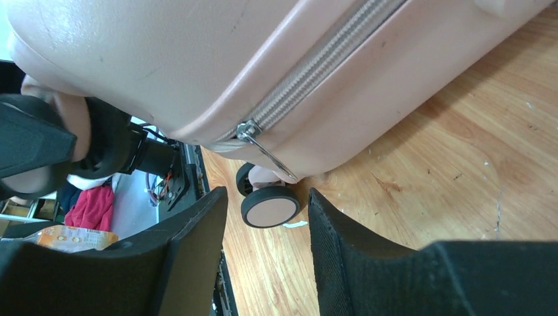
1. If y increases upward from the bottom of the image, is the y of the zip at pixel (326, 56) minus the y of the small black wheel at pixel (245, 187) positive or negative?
positive
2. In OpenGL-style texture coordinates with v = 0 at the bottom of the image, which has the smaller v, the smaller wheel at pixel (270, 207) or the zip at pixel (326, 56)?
the smaller wheel
